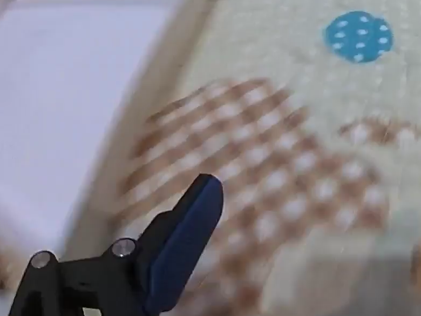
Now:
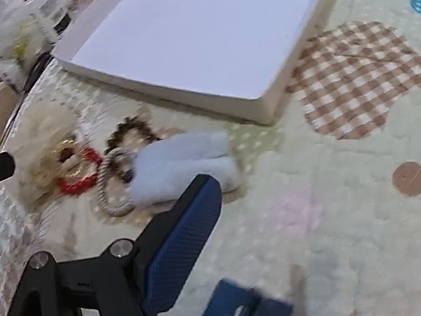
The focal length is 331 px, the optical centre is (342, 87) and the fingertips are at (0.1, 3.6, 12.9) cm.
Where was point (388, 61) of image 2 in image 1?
[272, 170]
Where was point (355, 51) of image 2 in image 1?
[217, 146]
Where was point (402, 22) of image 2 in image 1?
[307, 78]
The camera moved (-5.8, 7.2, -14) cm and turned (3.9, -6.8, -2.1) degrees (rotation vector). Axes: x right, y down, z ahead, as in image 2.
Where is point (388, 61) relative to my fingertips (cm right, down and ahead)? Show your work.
Same point in image 1: (272, 170)
Lens distortion: small
Without the rotation = (272, 170) rotated by (-3.9, 6.8, 2.1) degrees = (308, 191)
Shift in y = 191 - 61 = 130 px
Pixels from centre = 191 - 87 = 104 px
Depth = (focal length * move down - pixels from centre * move ahead) / shift = (331 * 7.2 - 104 * (-14)) / 130 = (2383.2 - (-1456)) / 130 = 3839.2 / 130 = 29.5 cm
Right of the camera = (x - centre x) * depth / focal length = (388 - 342) * 29.5 / 331 = 4.1 cm
Down from the camera = (y - centre y) * depth / focal length = (61 - 87) * 29.5 / 331 = -2.3 cm
Offset = (right, down, depth) - fingertips = (4.1, -2.3, 29.5) - (0.1, 3.6, 12.9) = (4.0, -5.9, 16.6) cm
Between the fingers? no
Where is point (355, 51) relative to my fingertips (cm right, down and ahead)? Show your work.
Same point in image 1: (217, 146)
Lens distortion: large, but it has little effect on this depth
Without the rotation = (217, 146) rotated by (-3.9, 6.8, 2.1) degrees = (256, 163)
Shift in y = 163 - 51 = 112 px
Pixels from centre = 163 - 87 = 76 px
Depth = (focal length * move down - pixels from centre * move ahead) / shift = (331 * 7.2 - 76 * (-14)) / 112 = (2383.2 - (-1064)) / 112 = 3447.2 / 112 = 30.8 cm
Right of the camera = (x - centre x) * depth / focal length = (355 - 342) * 30.8 / 331 = 1.2 cm
Down from the camera = (y - centre y) * depth / focal length = (51 - 87) * 30.8 / 331 = -3.3 cm
Offset = (right, down, depth) - fingertips = (1.2, -3.3, 30.8) - (0.1, 3.6, 12.9) = (1.1, -6.9, 17.9) cm
Between the fingers? no
